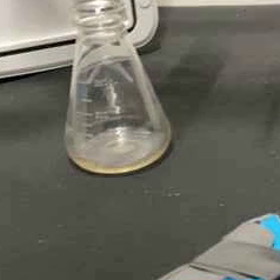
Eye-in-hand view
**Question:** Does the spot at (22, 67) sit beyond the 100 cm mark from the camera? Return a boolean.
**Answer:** False

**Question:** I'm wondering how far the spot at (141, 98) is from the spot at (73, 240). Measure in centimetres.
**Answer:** 11.6 cm

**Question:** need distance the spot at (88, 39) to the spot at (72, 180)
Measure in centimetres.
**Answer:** 9.7 cm

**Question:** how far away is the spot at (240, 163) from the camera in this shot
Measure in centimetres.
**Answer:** 36.8 cm

